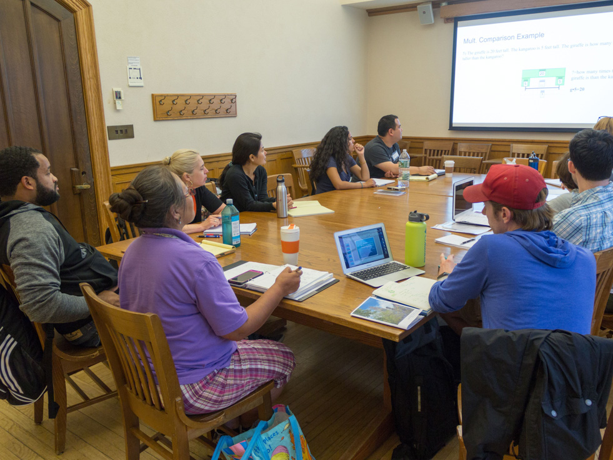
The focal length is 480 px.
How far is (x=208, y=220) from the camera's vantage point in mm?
2670

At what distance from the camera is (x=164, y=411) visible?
4.74ft

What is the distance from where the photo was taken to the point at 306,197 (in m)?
3.53

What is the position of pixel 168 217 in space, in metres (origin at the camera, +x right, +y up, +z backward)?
(-0.41, 0.04, -1.43)

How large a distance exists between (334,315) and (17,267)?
3.71ft

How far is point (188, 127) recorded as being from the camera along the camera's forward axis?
172 inches

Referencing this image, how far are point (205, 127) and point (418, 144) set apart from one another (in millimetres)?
3260

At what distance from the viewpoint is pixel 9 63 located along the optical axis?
123 inches

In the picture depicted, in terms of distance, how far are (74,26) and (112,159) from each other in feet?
3.20

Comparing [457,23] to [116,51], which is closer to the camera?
[116,51]

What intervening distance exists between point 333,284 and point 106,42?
2932 millimetres

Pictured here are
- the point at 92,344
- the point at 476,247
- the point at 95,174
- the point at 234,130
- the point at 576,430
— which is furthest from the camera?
the point at 234,130

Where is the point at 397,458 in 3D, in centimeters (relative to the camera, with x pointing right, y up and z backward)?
(36, -89, -186)

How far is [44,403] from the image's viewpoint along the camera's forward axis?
2.27 meters

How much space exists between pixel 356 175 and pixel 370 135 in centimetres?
292

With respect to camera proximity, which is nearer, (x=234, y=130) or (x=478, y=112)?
(x=234, y=130)

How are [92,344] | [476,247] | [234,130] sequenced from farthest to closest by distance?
1. [234,130]
2. [92,344]
3. [476,247]

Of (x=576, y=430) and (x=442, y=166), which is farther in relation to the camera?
(x=442, y=166)

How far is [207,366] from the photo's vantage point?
151cm

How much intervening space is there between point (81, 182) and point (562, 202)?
10.6ft

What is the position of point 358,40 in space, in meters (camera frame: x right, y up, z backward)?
(0.70, 2.56, -6.46)

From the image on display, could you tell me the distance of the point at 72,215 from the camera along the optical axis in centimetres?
360

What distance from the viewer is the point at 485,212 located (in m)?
1.54
